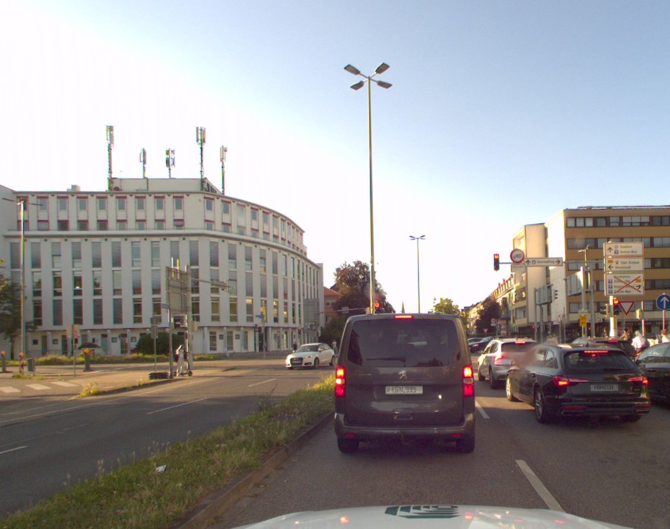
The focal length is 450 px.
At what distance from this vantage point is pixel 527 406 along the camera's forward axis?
890 centimetres

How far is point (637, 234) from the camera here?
54.3 metres

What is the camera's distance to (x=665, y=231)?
53.9 metres

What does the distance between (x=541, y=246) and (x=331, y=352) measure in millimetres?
48355

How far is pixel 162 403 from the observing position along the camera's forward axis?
42.1ft

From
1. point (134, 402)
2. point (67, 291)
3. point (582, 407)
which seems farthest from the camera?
point (67, 291)

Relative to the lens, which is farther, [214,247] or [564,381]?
[214,247]

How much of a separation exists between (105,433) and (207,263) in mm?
55442

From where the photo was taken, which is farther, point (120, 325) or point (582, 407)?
point (120, 325)

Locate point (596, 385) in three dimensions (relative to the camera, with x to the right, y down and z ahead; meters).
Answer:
(4.23, 1.90, 6.44)

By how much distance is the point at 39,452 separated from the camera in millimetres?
7256

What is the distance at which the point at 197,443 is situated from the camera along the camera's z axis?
6.08m

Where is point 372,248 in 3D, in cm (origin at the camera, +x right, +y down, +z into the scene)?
(193, -70, 2184)

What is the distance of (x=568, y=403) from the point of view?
6.46 metres

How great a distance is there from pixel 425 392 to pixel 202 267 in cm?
5962

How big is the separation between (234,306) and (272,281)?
21.4 feet

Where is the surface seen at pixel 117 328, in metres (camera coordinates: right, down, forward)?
(-26.90, 8.50, 62.05)

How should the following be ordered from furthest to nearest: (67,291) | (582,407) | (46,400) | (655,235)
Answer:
(67,291), (655,235), (46,400), (582,407)

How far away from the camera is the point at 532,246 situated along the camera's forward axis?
63576mm

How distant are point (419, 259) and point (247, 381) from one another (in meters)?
40.5

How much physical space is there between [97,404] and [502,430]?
38.5 ft

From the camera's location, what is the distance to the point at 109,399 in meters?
15.1

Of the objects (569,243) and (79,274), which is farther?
(79,274)
